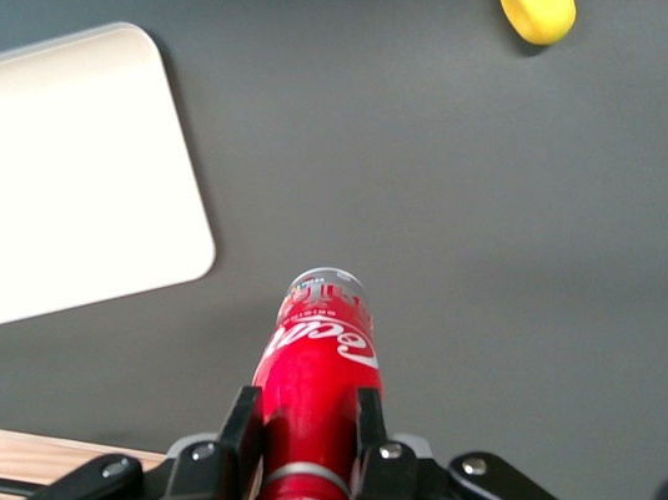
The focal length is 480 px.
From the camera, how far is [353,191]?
19.72 inches

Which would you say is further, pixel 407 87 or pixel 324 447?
pixel 407 87

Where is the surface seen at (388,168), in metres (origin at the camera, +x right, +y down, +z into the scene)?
(0.056, -0.083, 0.494)

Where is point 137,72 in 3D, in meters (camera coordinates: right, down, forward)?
(-0.196, -0.177, 0.477)

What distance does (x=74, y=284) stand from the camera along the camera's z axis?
521 mm

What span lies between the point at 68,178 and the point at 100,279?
11.2cm

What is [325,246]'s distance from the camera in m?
0.512

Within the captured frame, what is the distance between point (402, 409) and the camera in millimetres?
537

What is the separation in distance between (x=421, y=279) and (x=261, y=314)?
0.178 metres

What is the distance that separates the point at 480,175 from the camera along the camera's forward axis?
0.491 m

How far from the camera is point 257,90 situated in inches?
19.30

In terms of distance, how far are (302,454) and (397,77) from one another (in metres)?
0.420

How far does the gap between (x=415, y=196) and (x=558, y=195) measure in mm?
147

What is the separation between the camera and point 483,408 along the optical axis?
53.2 cm

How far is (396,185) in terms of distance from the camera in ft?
1.631

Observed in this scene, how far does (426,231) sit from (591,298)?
19.2cm

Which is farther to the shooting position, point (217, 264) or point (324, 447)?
point (217, 264)

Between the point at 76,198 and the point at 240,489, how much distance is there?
0.475 metres

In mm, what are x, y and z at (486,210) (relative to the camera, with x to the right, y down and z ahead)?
(158, -41, 499)

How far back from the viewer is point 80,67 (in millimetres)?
481
